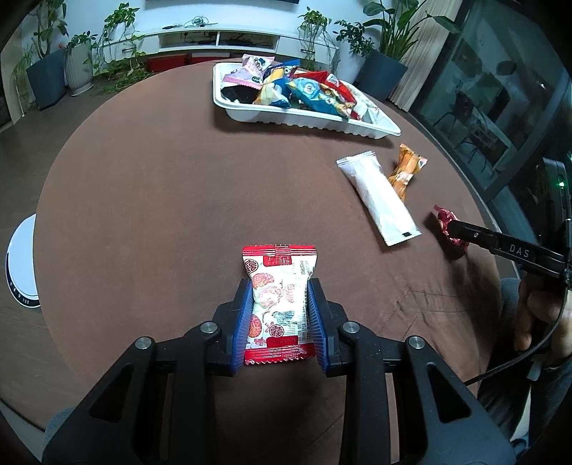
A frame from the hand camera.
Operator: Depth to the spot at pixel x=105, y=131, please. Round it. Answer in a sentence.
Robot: From the lens, the spot at pixel x=105, y=131 is about 20 cm away.
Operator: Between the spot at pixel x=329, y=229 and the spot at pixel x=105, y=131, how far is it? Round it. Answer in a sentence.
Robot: The actual distance between the spot at pixel x=105, y=131 and the spot at pixel x=329, y=229 is close to 30 cm.
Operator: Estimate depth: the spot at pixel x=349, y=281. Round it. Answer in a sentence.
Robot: The spot at pixel x=349, y=281 has a depth from the camera of 16 cm.
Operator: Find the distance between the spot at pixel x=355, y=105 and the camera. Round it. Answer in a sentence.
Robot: From the lens, the spot at pixel x=355, y=105 is about 30 cm away.
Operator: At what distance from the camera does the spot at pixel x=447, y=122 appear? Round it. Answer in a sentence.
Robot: From where the picture was taken, the spot at pixel x=447, y=122 is about 175 cm away.
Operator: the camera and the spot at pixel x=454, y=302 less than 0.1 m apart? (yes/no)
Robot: no
